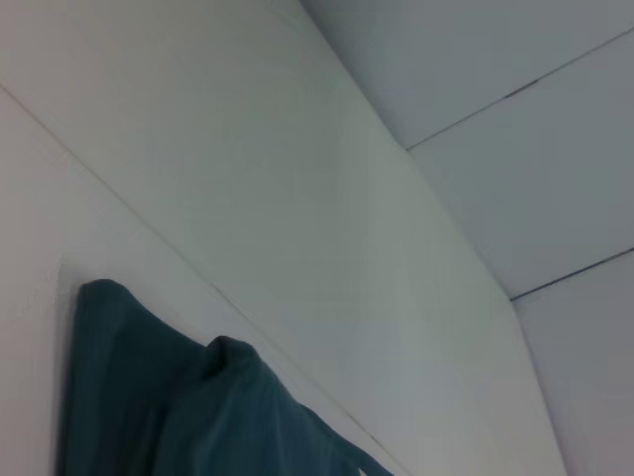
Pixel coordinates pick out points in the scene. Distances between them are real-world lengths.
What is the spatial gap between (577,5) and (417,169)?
0.982 feet

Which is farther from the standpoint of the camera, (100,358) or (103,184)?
(103,184)

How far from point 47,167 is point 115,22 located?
15.9 centimetres

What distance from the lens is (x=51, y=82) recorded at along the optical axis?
0.362 m

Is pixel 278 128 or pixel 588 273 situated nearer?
pixel 278 128

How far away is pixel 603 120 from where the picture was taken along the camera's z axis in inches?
40.90

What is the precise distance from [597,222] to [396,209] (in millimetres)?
453

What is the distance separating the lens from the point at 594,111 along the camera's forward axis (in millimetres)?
1029

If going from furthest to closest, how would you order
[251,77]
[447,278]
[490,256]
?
1. [490,256]
2. [447,278]
3. [251,77]

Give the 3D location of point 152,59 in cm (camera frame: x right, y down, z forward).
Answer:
(-10.6, -11.6, 47.4)

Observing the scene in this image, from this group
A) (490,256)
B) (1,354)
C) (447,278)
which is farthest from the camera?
(490,256)

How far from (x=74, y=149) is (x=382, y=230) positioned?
1.505ft

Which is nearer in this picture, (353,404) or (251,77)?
(353,404)

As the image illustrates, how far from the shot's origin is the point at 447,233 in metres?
1.056

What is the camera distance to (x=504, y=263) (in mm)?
1215

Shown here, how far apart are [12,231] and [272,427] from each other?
13.2 centimetres

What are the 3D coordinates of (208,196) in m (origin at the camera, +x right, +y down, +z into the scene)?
(-0.068, -0.026, 0.456)

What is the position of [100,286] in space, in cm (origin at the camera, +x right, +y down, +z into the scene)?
(-9.0, 2.0, 30.5)

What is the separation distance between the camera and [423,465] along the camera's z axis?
57.2 centimetres

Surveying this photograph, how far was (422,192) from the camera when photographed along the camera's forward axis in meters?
1.032

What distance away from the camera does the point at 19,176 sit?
1.019ft

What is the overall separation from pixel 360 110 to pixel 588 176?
1.285 feet

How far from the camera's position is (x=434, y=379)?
699 millimetres
